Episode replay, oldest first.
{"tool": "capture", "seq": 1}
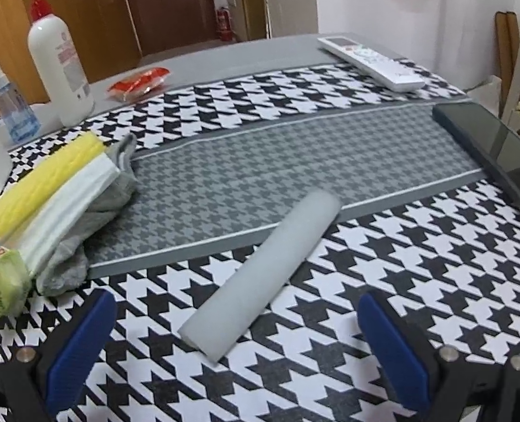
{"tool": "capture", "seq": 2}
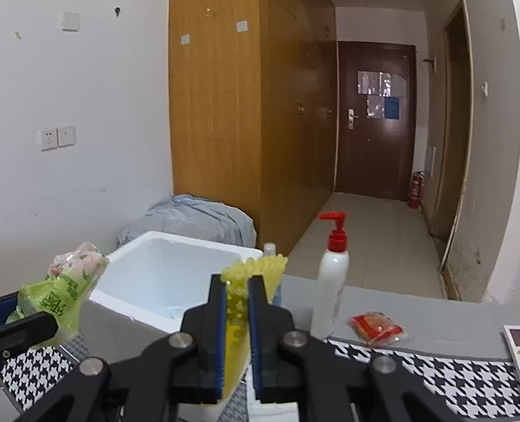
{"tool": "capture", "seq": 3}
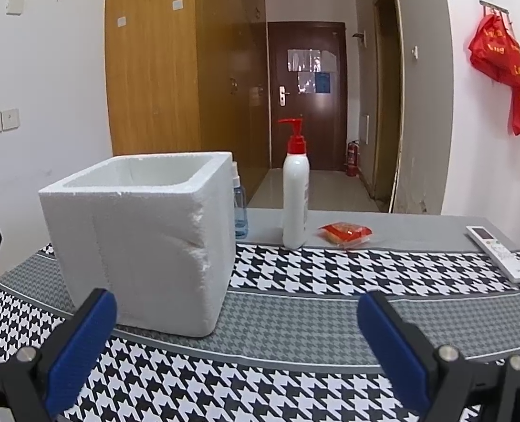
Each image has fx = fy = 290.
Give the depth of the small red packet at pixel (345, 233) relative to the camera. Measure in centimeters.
45.7 cm
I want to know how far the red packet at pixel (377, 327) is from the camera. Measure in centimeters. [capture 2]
40.7 cm
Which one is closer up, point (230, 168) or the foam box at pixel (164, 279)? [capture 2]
the foam box at pixel (164, 279)
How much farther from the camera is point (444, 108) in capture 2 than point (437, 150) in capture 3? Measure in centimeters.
98.1 cm
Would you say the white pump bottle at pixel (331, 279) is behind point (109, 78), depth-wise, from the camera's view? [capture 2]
no
